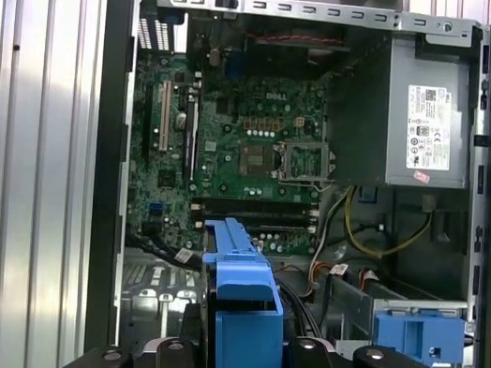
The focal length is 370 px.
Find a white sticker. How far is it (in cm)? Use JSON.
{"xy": [430, 103], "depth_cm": 34.4}
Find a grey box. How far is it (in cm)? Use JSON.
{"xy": [367, 107], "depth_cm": 38.1}
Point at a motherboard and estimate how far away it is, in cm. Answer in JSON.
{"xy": [226, 145], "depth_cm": 47.0}
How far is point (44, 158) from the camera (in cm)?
47.0
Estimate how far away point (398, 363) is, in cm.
10.7
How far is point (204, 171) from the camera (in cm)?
46.8
